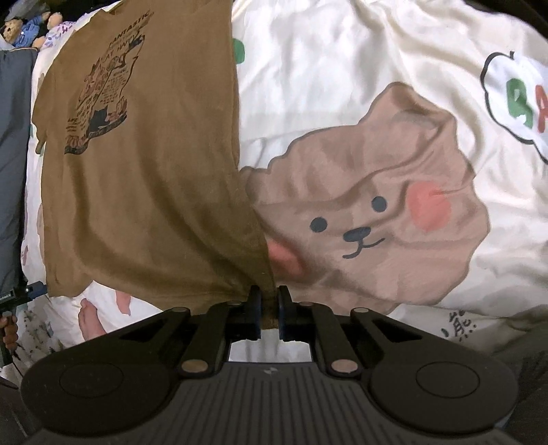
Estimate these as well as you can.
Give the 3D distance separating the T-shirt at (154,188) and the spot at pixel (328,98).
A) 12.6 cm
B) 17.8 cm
B)
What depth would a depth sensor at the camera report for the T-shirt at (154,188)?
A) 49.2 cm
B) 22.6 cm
B)
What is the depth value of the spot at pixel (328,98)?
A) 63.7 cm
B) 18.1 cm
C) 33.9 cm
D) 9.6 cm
B)
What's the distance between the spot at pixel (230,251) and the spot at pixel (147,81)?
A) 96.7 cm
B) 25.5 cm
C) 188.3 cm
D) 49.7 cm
B)
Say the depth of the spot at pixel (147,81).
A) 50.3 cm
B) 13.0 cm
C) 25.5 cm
C)
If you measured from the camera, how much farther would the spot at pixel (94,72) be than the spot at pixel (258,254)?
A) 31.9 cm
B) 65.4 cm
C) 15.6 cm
C)
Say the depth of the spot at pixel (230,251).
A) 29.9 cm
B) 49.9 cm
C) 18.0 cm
C)
